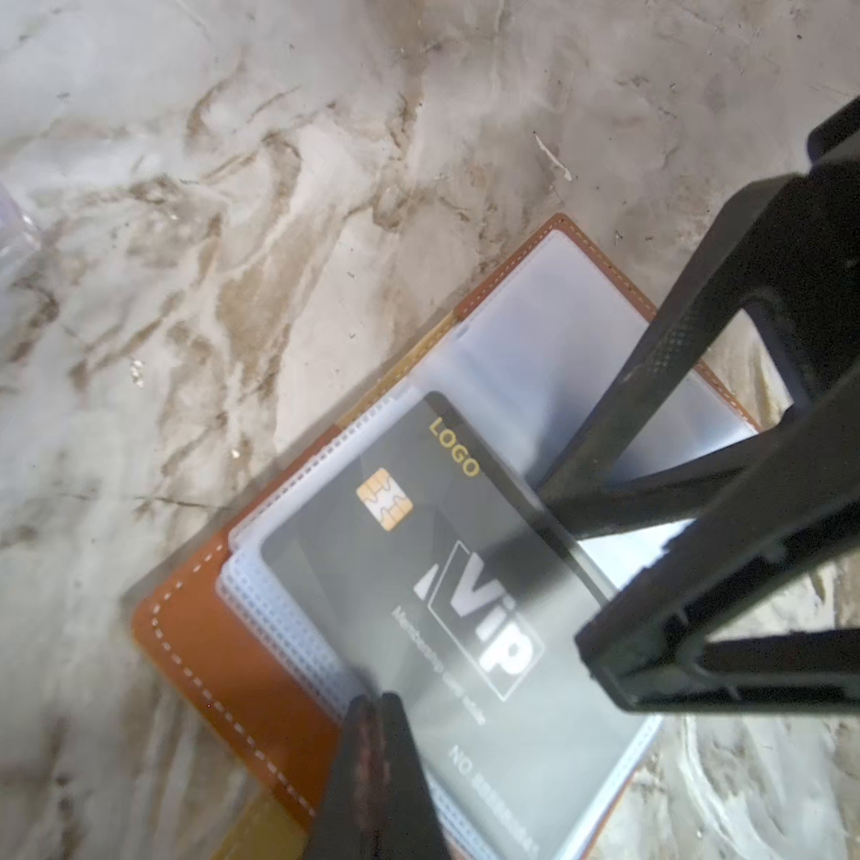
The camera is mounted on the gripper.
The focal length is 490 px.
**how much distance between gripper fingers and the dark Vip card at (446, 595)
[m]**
Distance from the claw tips to the dark Vip card at (446, 595) is estimated at 0.029 m.

